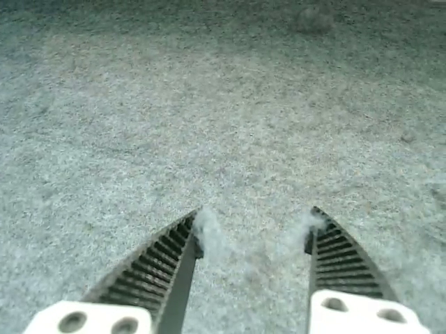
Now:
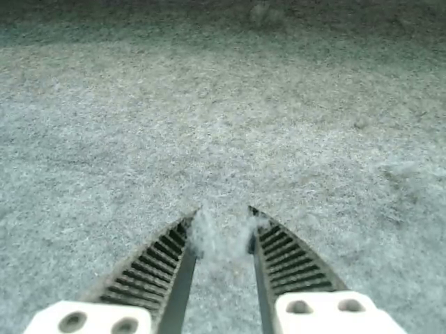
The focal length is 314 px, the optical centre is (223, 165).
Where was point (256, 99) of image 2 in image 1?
[300, 103]
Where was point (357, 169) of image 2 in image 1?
[403, 184]
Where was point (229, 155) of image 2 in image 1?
[270, 158]
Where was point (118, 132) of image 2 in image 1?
[161, 125]
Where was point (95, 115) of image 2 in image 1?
[140, 107]
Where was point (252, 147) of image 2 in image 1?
[294, 151]
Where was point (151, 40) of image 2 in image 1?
[198, 36]
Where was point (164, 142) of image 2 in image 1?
[206, 139]
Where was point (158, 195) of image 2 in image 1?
[198, 191]
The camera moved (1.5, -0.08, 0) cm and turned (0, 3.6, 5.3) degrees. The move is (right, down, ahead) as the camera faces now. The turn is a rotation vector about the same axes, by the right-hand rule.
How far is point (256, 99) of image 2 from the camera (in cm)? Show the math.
Match in image 1: (300, 103)
Lens distortion: small
With the camera's turn undone = (300, 103) rotated by (0, -3.6, -5.3) degrees = (273, 98)
Disparity in x = 273 - 256 = 17 px
Pixels from centre = 273 - 223 = 50 px
Depth = (focal length * move right - pixels from centre * move ahead) / disparity = (314 * 1.5 - 50 * 0) / 17 = (471 - 0) / 17 = 471 / 17 = 27.7 cm
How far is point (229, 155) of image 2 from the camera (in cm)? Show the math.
Match in image 1: (270, 158)
Lens distortion: small
With the camera's turn undone = (270, 158) rotated by (0, -3.6, -5.3) degrees = (249, 155)
Disparity in x = 249 - 229 = 20 px
Pixels from centre = 249 - 223 = 26 px
Depth = (focal length * move right - pixels from centre * move ahead) / disparity = (314 * 1.5 - 26 * 0) / 20 = (471 - 0) / 20 = 471 / 20 = 23.6 cm
